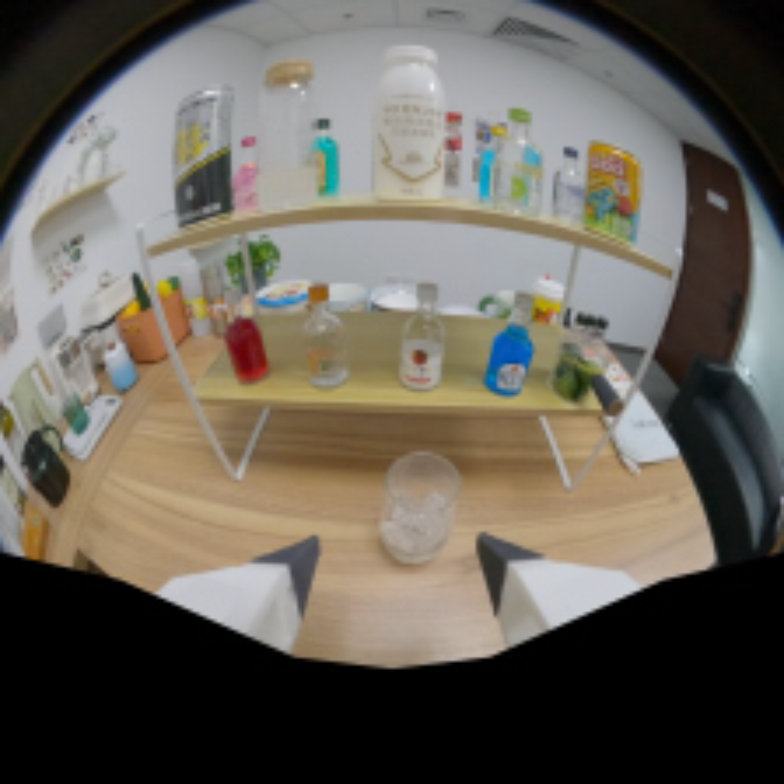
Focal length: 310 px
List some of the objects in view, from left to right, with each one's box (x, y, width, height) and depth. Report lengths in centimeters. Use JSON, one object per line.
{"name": "orange knife block", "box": [119, 290, 70, 74], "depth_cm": 55.0}
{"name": "wooden two-tier shelf", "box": [140, 196, 539, 290], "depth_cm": 36.8}
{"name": "white bottle", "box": [178, 259, 32, 77], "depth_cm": 60.4}
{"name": "clear glass bottle", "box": [200, 262, 28, 74], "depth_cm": 59.3}
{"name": "green plant", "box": [224, 234, 56, 53], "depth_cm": 124.3}
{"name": "red liquor bottle", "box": [224, 294, 46, 91], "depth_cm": 26.3}
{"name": "clear glass bottle", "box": [304, 284, 46, 104], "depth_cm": 25.4}
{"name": "clear glass bottle", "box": [312, 119, 28, 77], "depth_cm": 23.2}
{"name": "clear glass cup", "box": [378, 452, 84, 112], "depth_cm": 29.9}
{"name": "clear glass bottle", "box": [399, 284, 45, 108], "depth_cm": 26.5}
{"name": "clear glass bottle", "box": [480, 126, 28, 77], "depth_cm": 23.2}
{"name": "clear glass bottle", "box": [486, 290, 50, 106], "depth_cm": 25.5}
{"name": "clear glass bottle", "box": [494, 108, 48, 109], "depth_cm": 15.5}
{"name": "white bottle", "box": [553, 147, 31, 81], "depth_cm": 22.6}

